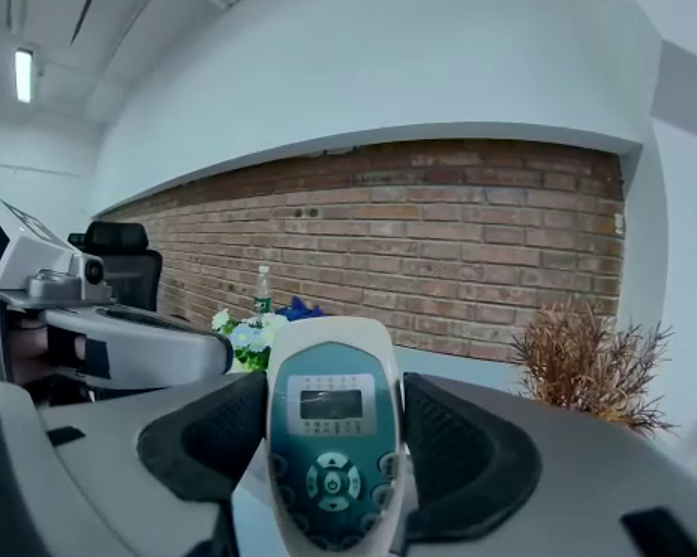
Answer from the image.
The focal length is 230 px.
remote control position in the image ... (x=333, y=457)
